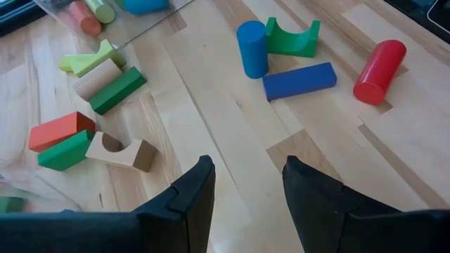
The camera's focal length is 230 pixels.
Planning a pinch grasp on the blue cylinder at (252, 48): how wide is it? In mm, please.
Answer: Around 28 mm.
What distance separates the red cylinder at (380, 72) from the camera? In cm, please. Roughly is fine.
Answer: Around 22 cm.
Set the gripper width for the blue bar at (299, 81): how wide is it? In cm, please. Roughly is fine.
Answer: Around 3 cm.
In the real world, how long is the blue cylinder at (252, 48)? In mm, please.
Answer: Around 63 mm.
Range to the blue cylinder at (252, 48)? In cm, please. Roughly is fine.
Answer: Around 23 cm.
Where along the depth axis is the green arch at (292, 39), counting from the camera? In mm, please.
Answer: Around 276 mm.
